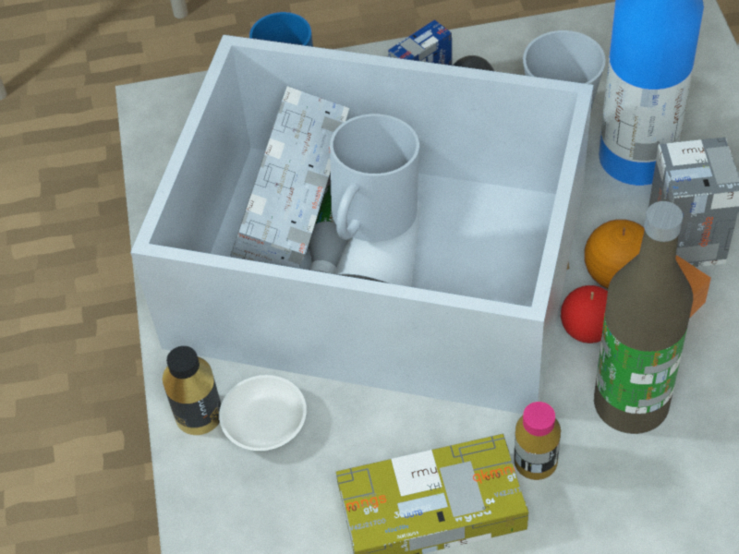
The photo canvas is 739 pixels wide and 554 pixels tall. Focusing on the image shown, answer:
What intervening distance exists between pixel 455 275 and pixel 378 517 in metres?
0.316

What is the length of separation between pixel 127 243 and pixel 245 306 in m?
1.067

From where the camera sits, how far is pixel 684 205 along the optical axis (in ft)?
4.699

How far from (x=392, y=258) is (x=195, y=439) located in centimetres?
27.1

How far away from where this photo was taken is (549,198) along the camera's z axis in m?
1.585

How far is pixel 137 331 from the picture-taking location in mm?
2303

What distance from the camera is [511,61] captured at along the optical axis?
171.7 cm

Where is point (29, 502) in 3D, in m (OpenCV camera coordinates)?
(-0.512, 0.339, 2.131)

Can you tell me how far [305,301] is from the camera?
1.357 m

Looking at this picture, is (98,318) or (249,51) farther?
(98,318)

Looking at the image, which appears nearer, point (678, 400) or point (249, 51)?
point (678, 400)

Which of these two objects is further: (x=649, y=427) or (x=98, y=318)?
(x=98, y=318)

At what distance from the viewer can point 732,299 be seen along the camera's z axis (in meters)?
1.494

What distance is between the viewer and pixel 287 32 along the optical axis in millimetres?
1665

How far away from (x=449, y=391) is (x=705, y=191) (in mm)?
326

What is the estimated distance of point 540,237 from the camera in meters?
1.553

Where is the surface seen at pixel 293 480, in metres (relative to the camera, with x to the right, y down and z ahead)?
(-0.075, 0.201, 1.398)
